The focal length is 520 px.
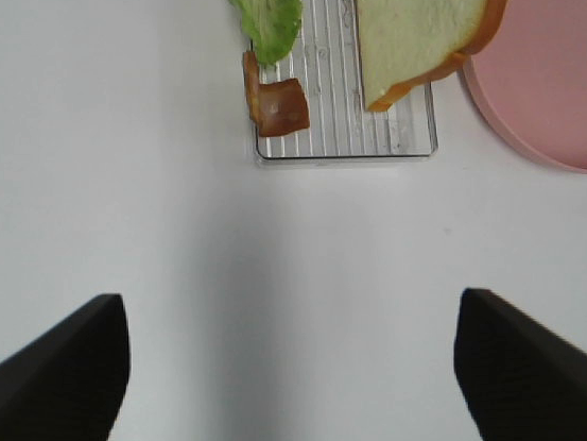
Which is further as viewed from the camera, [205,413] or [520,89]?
[520,89]

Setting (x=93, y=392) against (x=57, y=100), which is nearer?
(x=93, y=392)

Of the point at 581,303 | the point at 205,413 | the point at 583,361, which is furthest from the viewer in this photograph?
the point at 581,303

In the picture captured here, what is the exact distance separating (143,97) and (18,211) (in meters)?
0.119

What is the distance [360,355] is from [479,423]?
0.952 ft

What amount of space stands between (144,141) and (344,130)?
15.6 centimetres

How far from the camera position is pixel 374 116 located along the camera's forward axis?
0.425 meters

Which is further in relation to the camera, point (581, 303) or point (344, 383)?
point (581, 303)

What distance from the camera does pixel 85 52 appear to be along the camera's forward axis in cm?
38.8

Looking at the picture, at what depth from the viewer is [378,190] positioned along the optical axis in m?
0.418

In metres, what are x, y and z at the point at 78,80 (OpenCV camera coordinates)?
(-0.159, -0.104, 0.384)

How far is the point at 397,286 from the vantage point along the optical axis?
1.347ft

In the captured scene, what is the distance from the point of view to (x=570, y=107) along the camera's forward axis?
0.458 m

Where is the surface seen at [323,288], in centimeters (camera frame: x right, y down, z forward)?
(2.2, 5.1, 39.9)

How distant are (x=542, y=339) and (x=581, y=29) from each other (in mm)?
477

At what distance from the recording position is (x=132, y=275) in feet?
1.222

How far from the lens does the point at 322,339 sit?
1.291 ft

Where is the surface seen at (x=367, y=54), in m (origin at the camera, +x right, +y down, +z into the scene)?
(0.060, -0.133, 0.414)

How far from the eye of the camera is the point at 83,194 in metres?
0.373

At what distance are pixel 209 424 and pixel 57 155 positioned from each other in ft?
0.709

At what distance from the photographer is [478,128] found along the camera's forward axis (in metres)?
0.444

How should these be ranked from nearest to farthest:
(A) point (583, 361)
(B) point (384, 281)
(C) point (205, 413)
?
1. (A) point (583, 361)
2. (C) point (205, 413)
3. (B) point (384, 281)

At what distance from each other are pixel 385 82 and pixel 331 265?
145 mm
